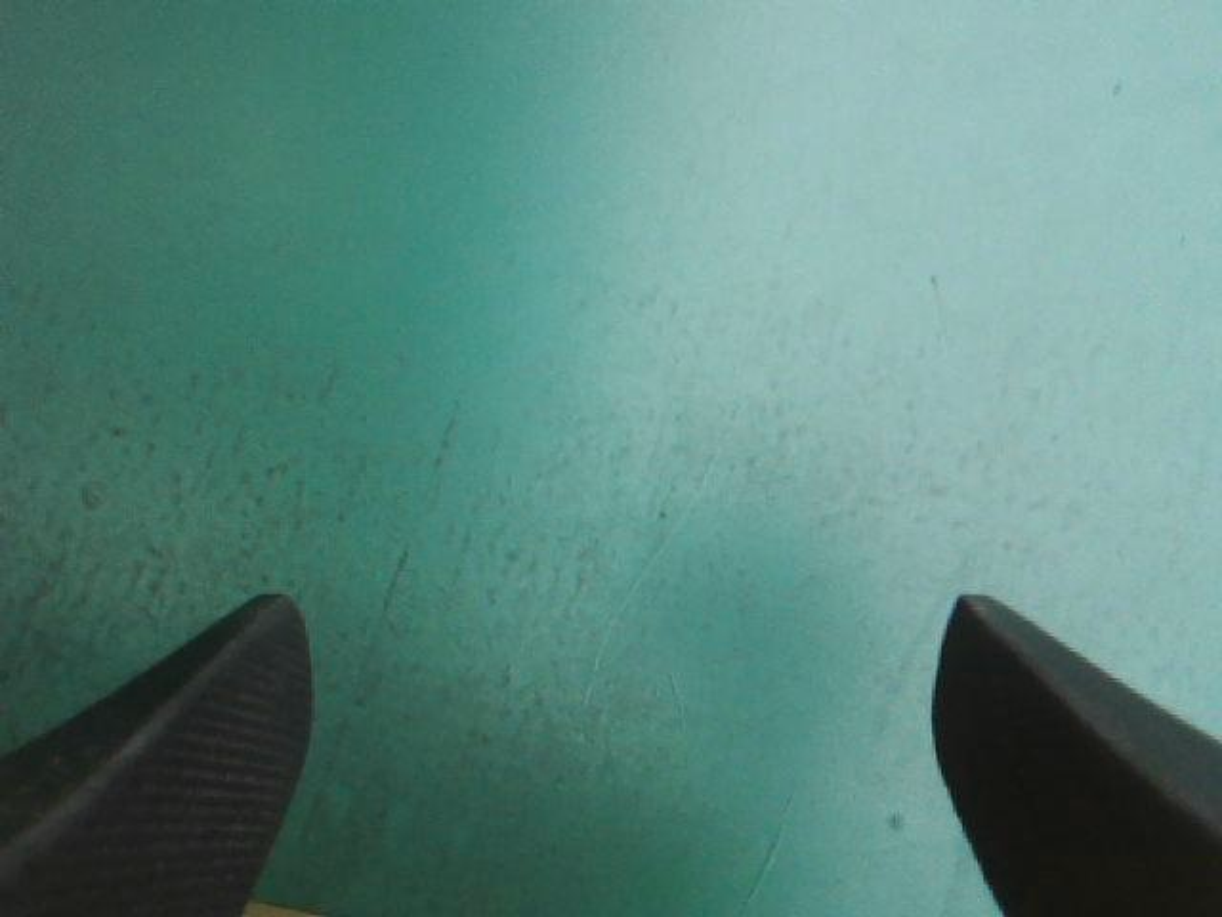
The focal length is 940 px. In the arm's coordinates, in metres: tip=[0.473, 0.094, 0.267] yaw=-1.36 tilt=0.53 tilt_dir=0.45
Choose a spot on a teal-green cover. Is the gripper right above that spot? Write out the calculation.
Teal-green cover: pixel (625, 352)
Where the gripper would land: (690, 602)
Error right in the image ≈ -0.022 m
Error up in the image ≈ 0.083 m
Image right, in the arm's axes = (cos(yaw), sin(yaw)) = (cos(-1.36), sin(-1.36)) = (0.209, -0.978)
Image up, in the arm's axes = (-sin(yaw), cos(yaw)) = (0.978, 0.209)
Move = error right × image right + error up × image up = -0.022 × (0.209, -0.978) + 0.083 × (0.978, 0.209) = (0.077, 0.039) m
Goal = tip + move = (0.473, 0.094) + (0.077, 0.039) = (0.550, 0.133) m
Distance to move = √(0.077² + 0.039²) = 0.086 m
Lined up (within 0.02 m)? 0.086 ≥ 0.02, so no
